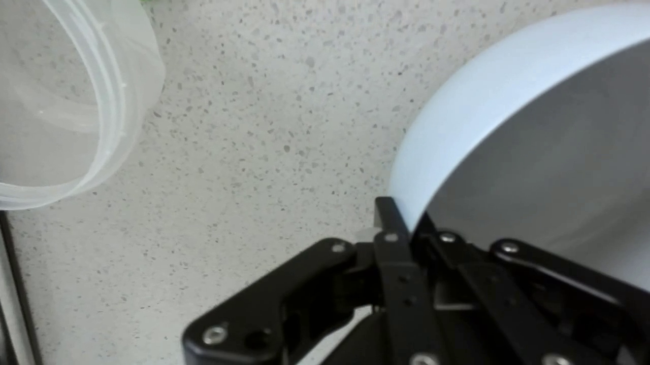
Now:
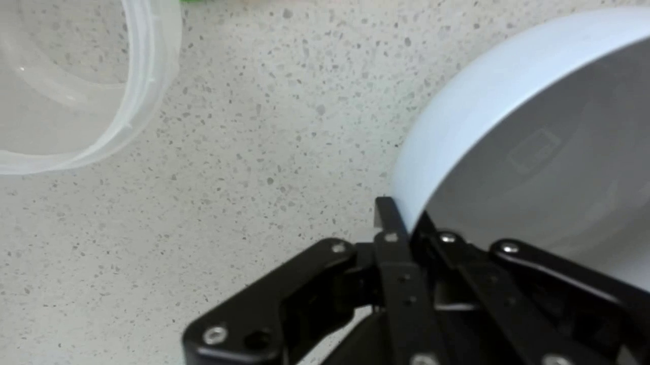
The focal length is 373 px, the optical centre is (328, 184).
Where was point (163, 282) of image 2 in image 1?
[227, 266]
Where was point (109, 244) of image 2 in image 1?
[171, 244]
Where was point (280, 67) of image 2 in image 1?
[255, 32]
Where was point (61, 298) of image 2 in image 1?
[152, 299]
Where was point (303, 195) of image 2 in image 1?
[323, 153]
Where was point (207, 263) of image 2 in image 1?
[258, 241]
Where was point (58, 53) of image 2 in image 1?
[64, 89]
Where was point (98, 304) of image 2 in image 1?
[182, 297]
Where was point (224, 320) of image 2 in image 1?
on the gripper
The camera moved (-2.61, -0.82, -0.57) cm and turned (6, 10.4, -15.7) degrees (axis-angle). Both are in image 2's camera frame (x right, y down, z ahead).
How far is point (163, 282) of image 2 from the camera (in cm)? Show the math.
Same point in image 1: (227, 266)
Lens distortion: small
Corrected for the turn = (227, 266) rotated by (-6, -10.4, 15.7) degrees = (120, 272)
Shift in x = 120 - 163 = -43 px
Pixels from centre = 120 - 328 = -208 px
Depth = (focal length · move right - pixels from centre · move ahead) / shift = (373 · (-2.61) - (-208) · (-0.57)) / (-43) = (-973.53 - 118.56) / (-43) = -1092.09 / (-43) = 25.4 cm
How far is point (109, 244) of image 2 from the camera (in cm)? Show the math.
Same point in image 1: (171, 244)
Lens distortion: small
Corrected for the turn = (171, 244) rotated by (-6, -10.4, 15.7) degrees = (63, 232)
Shift in x = 63 - 109 = -46 px
Pixels from centre = 63 - 328 = -265 px
Depth = (focal length · move right - pixels from centre · move ahead) / shift = (373 · (-2.61) - (-265) · (-0.57)) / (-46) = (-973.53 - 151.05) / (-46) = -1124.58 / (-46) = 24.4 cm
